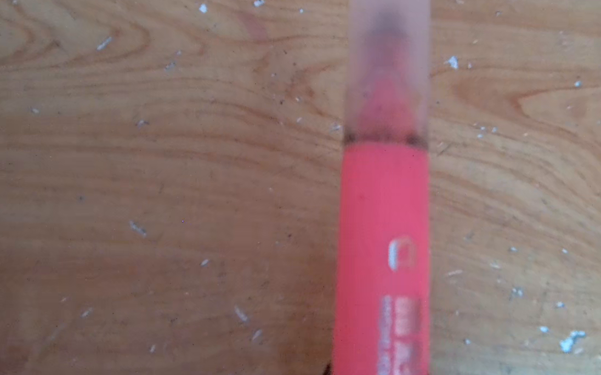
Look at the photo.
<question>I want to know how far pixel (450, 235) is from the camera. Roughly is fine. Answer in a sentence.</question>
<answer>The depth is 11 centimetres.</answer>
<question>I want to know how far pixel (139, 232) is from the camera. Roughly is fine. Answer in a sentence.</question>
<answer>The depth is 12 centimetres.</answer>
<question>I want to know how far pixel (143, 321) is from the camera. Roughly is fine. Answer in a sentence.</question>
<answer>The depth is 12 centimetres.</answer>
